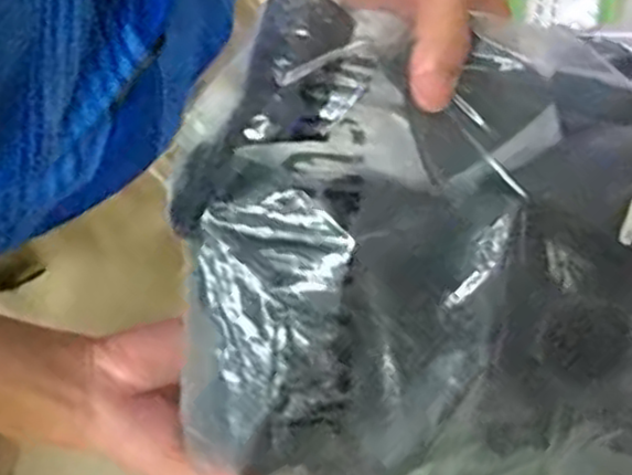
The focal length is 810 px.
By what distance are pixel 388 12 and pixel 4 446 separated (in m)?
1.181

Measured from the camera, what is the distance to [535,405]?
1.352ft

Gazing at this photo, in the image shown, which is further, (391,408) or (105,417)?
(105,417)

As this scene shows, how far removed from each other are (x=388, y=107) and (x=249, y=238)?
0.092 meters

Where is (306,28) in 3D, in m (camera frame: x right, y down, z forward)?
(-0.005, -0.103, 0.391)

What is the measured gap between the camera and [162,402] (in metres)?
0.468

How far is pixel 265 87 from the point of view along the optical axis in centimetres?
37.9

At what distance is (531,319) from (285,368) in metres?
0.119

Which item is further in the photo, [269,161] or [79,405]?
[79,405]

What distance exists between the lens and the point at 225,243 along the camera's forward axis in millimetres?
385

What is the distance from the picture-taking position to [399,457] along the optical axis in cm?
41.3

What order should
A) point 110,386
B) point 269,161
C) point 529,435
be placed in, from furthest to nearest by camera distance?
point 110,386, point 529,435, point 269,161

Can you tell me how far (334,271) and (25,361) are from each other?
187 millimetres

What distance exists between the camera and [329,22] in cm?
39.1

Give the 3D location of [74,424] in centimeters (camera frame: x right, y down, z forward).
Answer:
(-13.2, 10.1, 46.0)

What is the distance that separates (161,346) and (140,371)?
1.9 centimetres

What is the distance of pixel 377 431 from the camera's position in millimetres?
404

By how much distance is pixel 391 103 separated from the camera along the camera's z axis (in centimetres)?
39.0

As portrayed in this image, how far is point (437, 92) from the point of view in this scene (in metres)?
0.353

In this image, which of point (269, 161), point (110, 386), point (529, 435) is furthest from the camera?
point (110, 386)

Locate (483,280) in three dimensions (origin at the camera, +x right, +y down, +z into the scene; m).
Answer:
(0.079, 0.020, 0.382)

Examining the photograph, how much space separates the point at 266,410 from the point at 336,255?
0.081 m

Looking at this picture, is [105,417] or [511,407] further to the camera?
[105,417]
